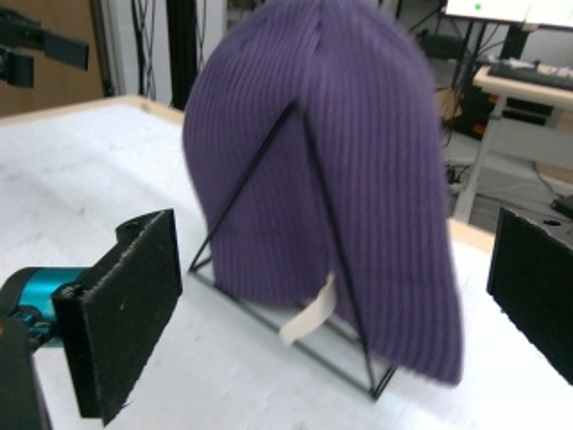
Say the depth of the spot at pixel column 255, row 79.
23.9 centimeters.
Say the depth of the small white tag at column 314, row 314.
25.1 centimeters.
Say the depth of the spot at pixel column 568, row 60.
198.8 centimeters.
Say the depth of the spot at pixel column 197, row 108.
27.7 centimeters.
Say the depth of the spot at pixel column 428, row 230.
21.9 centimeters.
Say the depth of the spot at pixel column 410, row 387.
27.1 centimeters.
